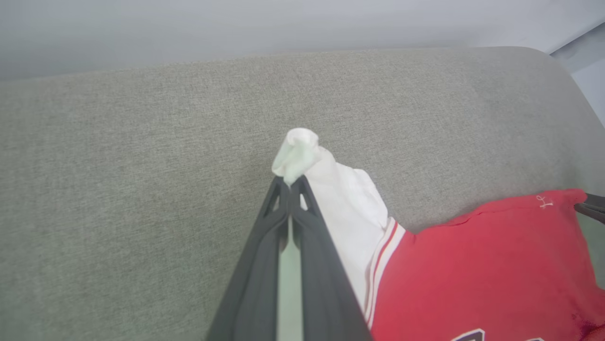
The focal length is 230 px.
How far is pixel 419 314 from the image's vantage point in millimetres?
184

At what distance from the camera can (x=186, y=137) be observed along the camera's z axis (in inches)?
7.49

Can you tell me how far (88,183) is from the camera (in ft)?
0.523

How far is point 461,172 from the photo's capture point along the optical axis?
9.78 inches

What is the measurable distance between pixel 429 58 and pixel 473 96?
7.8 centimetres

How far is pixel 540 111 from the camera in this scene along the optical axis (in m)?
0.349

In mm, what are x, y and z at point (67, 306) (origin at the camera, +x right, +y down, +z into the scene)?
(-144, 88, 132)

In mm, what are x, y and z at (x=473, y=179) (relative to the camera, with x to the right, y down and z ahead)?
(189, 18, 250)

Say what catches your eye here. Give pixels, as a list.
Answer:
- white sleeve [345, 199]

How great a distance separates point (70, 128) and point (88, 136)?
1.7 centimetres

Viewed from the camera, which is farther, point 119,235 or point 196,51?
point 196,51

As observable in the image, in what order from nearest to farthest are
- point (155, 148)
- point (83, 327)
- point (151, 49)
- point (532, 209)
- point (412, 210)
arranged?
point (83, 327) → point (155, 148) → point (412, 210) → point (532, 209) → point (151, 49)

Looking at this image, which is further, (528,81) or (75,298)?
(528,81)

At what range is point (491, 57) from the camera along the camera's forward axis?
0.370 metres

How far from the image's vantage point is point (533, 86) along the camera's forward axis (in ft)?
1.227

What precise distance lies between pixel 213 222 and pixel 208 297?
0.161 ft

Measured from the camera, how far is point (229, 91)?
220 millimetres

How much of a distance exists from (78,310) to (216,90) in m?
0.189
